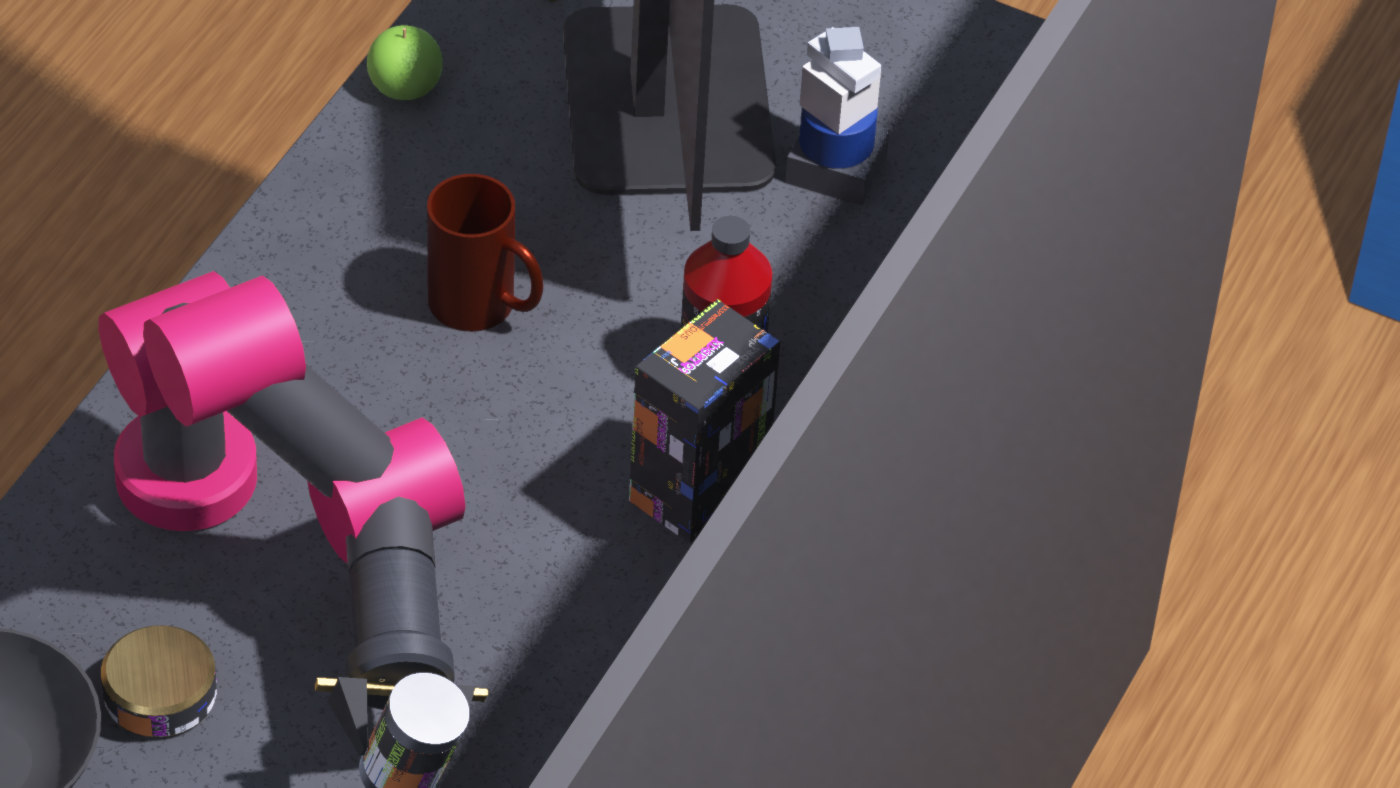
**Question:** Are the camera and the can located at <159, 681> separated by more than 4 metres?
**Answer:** no

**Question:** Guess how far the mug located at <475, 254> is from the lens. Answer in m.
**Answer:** 3.44

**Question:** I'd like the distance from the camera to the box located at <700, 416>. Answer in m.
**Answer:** 3.26

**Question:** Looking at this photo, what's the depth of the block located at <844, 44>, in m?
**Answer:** 3.53

